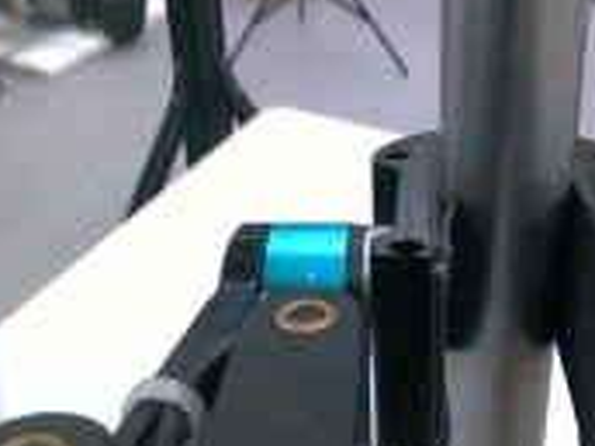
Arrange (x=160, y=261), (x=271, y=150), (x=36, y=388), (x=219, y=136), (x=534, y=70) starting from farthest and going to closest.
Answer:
(x=219, y=136) > (x=271, y=150) > (x=160, y=261) > (x=36, y=388) > (x=534, y=70)

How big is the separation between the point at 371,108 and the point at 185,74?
0.69 m

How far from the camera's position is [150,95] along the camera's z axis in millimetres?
2183

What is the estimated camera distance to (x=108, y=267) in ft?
1.96

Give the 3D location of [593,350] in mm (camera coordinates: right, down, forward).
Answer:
(33, 15, 82)

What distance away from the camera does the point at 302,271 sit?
8.6 cm

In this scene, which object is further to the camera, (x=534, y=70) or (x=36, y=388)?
(x=36, y=388)

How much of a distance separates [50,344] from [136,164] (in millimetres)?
1397

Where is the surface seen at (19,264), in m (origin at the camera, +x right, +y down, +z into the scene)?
(-0.543, 0.078, 1.612)

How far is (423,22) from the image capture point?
2.59 metres

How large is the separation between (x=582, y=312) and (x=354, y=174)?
23.91 inches

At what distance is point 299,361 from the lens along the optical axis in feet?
0.22

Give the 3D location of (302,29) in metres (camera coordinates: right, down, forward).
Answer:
(0.021, -0.659, 2.540)

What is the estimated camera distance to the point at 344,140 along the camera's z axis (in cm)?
74.5

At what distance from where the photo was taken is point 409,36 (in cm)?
247.5

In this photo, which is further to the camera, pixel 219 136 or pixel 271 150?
pixel 219 136

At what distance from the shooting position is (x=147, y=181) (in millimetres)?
1555

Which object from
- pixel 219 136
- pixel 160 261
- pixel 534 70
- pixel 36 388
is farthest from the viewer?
pixel 219 136

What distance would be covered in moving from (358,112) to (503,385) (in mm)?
1991

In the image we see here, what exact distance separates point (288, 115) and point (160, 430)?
73.1 centimetres

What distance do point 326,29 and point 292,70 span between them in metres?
0.34

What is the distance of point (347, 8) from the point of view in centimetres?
248.0

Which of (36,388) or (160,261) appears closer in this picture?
(36,388)
